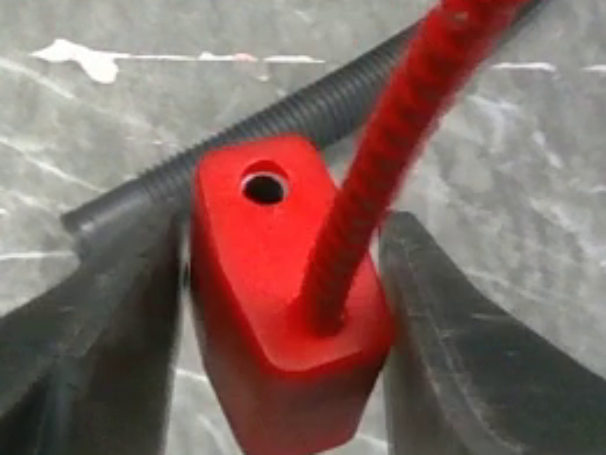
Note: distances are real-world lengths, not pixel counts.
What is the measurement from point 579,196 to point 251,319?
12.30 inches

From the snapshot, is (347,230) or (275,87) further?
(275,87)

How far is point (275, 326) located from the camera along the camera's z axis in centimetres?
12.2

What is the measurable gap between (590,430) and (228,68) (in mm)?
342

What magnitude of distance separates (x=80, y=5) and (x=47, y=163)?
6.7 cm

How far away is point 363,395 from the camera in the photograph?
12.9 centimetres

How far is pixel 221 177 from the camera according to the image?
0.13 meters

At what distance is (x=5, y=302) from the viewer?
371mm

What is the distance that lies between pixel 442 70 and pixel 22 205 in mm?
322

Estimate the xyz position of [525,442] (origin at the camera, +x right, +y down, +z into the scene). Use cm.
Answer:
(1.5, 1.4, 7.0)

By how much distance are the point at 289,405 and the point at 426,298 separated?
27mm

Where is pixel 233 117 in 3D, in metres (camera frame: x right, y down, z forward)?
(-0.028, -0.044, 0.398)

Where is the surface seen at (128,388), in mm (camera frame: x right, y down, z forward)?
(-19, 17, 113)

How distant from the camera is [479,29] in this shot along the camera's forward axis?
2.92 inches

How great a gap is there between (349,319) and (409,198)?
282 mm

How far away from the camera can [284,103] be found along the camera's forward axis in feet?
1.26

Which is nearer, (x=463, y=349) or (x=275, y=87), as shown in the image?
(x=463, y=349)

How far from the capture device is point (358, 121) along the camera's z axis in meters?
0.39

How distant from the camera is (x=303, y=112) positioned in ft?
1.25

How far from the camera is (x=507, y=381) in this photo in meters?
0.09
